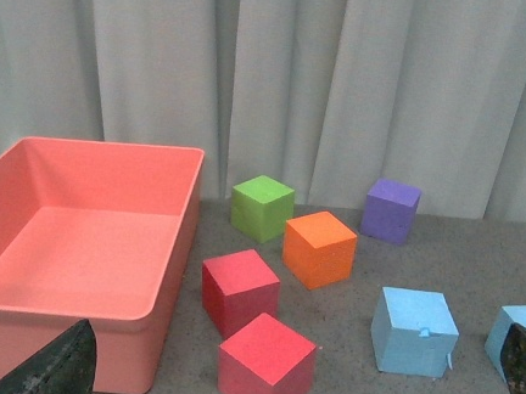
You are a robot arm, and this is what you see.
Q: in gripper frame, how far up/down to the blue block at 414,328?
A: 209 mm down
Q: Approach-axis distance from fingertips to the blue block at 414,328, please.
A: 258 mm
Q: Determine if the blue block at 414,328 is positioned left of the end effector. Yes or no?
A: no
